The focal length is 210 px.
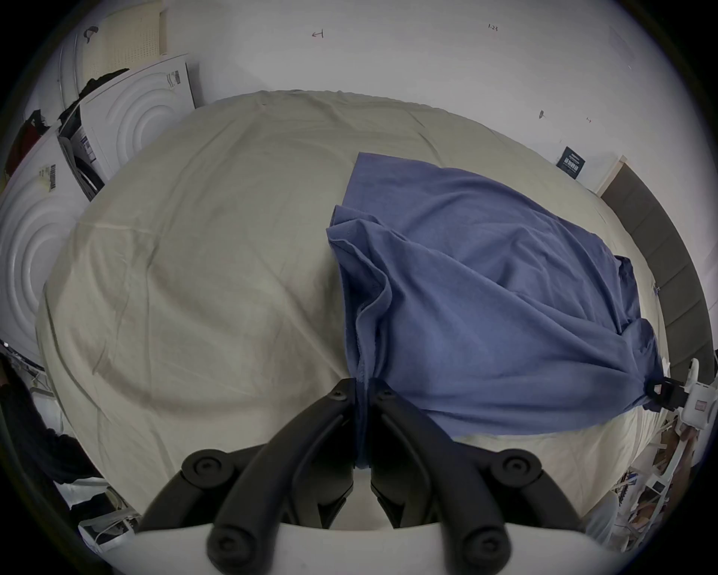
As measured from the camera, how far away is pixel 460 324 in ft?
0.50

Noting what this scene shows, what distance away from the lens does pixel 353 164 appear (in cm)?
24.7

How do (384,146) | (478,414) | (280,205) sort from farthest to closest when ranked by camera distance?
(384,146), (280,205), (478,414)

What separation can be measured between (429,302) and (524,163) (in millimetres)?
603

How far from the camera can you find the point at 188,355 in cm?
12.4

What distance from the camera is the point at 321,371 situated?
133mm

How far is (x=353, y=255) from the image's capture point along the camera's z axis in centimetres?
16.9

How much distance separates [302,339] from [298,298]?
0.03 meters

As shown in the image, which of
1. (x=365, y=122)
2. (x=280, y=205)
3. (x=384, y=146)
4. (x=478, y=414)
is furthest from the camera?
(x=365, y=122)

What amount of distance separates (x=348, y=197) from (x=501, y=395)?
23.8 centimetres

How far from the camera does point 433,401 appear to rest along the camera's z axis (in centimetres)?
13.2

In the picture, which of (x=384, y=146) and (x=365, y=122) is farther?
(x=365, y=122)

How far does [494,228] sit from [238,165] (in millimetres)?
353

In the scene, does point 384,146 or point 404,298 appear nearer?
point 404,298

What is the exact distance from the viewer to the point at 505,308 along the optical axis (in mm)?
162

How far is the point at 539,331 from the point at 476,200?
7.50 inches

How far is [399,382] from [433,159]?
0.32 meters

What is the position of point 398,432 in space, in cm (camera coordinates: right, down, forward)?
(1.4, 5.1, 6.3)

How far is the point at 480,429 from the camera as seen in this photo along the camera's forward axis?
0.13m

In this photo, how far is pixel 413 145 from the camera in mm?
305

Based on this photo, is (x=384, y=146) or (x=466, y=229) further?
(x=384, y=146)

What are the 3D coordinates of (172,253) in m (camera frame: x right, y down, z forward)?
(-0.194, -0.036, 0.163)

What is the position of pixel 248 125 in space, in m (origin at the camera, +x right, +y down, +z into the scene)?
(-0.231, -0.340, 0.319)
